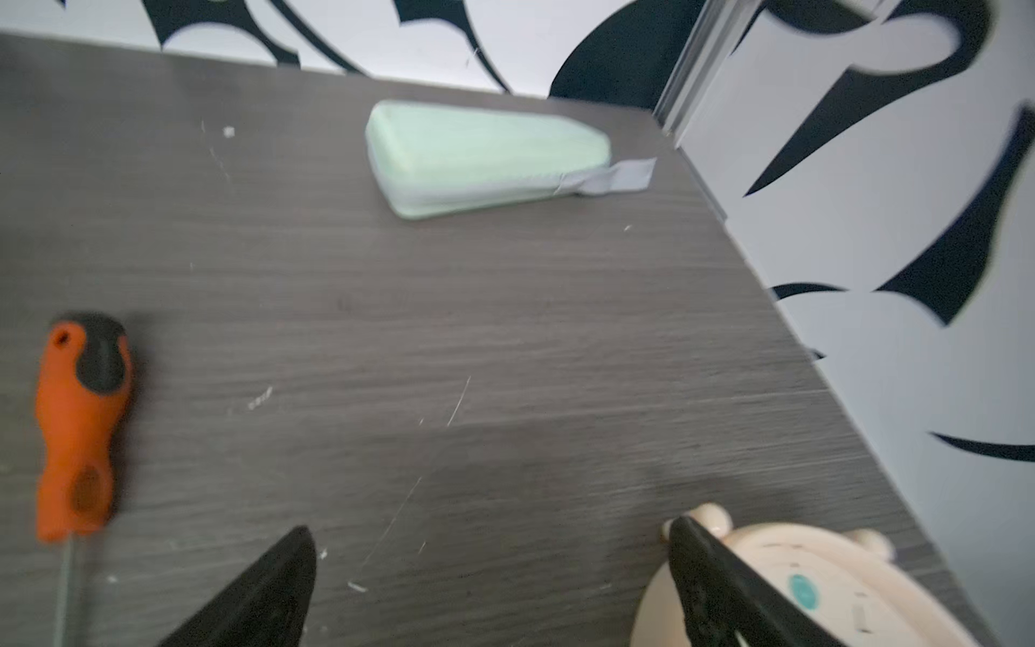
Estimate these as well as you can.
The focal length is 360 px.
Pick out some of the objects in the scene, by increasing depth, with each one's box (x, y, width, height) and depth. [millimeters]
beige bear-shaped clock: [631, 503, 348, 144]; 133 mm
light green case: [366, 101, 284, 118]; 220 mm

